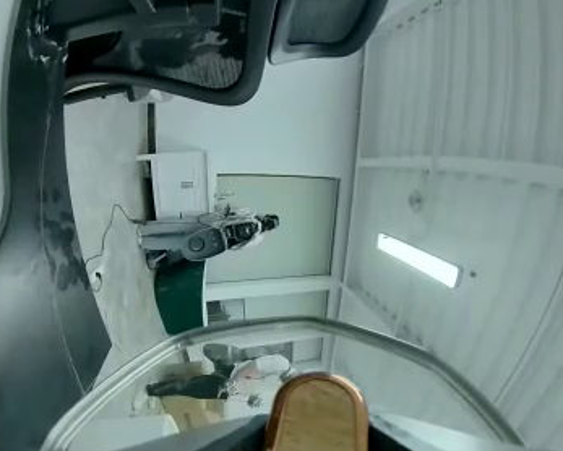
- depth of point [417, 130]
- about 258 cm
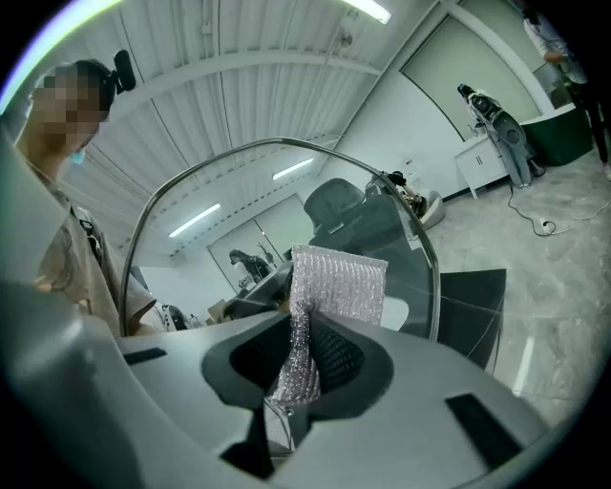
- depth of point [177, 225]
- about 247 cm
